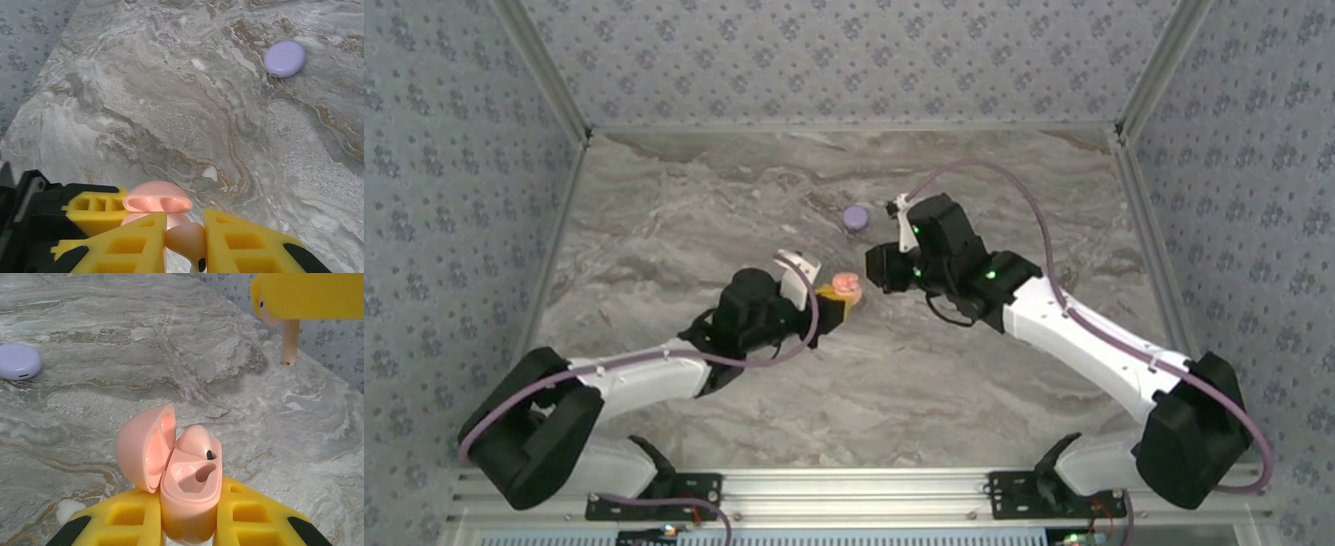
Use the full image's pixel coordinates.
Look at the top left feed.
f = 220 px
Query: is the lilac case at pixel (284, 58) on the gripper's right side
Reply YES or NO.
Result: YES
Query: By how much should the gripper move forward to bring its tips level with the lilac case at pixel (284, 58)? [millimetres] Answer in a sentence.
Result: In the pointing direction, the distance still to close between the jaws and the lilac case at pixel (284, 58) is 228 millimetres.
